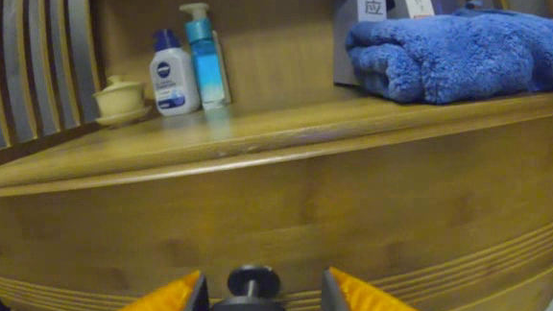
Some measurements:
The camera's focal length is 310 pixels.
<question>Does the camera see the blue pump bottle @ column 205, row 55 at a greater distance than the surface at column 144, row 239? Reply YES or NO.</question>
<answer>YES</answer>
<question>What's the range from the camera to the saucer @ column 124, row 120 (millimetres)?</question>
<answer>The range from the camera to the saucer @ column 124, row 120 is 460 millimetres.</answer>
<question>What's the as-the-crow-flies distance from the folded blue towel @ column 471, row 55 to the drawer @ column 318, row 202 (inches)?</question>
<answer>Straight-line distance, the folded blue towel @ column 471, row 55 to the drawer @ column 318, row 202: 5.4 inches.</answer>
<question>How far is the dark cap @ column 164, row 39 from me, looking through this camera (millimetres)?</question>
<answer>From the viewpoint of this photo, the dark cap @ column 164, row 39 is 441 millimetres away.</answer>
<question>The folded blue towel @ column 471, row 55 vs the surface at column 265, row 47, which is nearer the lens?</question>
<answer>Weighing the folded blue towel @ column 471, row 55 against the surface at column 265, row 47 for camera distance, the nearer is the folded blue towel @ column 471, row 55.</answer>
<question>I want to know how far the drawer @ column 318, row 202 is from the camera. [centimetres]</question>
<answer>The z-distance from the camera to the drawer @ column 318, row 202 is 14.7 centimetres.</answer>
